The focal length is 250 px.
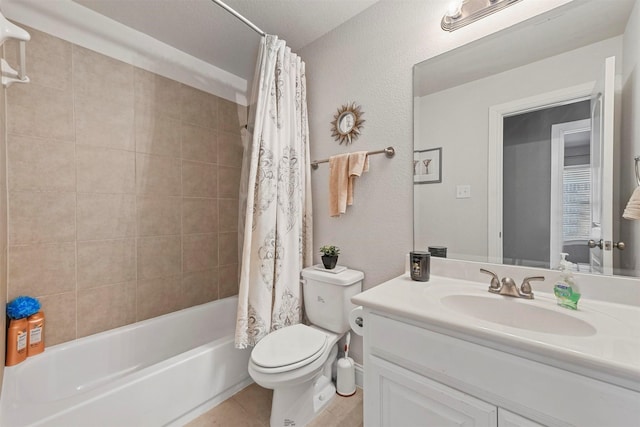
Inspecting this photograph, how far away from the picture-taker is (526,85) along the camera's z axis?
1.07m

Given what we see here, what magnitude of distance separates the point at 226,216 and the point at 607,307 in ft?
7.60

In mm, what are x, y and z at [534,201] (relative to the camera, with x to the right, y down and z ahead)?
(901, -50, 1047)

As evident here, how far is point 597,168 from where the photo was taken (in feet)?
3.06

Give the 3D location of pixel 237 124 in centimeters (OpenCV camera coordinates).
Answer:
(-76, -82, 230)

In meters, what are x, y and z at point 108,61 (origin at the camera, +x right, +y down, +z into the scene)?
(-1.37, -0.98, 1.61)

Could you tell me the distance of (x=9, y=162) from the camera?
130 cm

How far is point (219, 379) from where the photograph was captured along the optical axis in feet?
4.80

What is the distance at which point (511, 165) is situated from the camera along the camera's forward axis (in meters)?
1.10

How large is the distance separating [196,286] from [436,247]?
5.97ft

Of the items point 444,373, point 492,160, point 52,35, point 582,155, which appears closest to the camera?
point 444,373

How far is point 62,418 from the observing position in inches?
38.6

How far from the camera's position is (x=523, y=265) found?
3.53ft

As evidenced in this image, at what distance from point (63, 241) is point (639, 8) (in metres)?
2.81

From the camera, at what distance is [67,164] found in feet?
4.82

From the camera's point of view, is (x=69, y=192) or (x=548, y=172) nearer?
(x=548, y=172)

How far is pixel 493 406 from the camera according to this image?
700 millimetres

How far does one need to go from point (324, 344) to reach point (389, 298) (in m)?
0.60

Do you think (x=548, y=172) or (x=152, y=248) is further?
(x=152, y=248)

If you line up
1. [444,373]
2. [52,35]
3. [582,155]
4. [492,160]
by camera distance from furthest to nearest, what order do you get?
[52,35], [492,160], [582,155], [444,373]

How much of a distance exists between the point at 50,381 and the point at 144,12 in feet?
7.10

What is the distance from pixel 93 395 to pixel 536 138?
2.16 meters

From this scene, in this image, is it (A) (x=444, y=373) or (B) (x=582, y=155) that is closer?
(A) (x=444, y=373)
